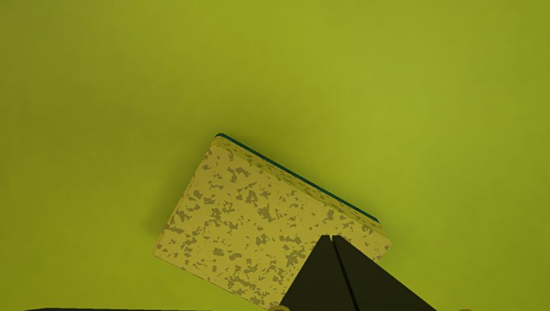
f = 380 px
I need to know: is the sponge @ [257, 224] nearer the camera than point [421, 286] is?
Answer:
Yes.
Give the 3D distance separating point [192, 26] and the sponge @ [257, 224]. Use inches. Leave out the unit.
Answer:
4.3
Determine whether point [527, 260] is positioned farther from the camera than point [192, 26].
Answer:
Yes.
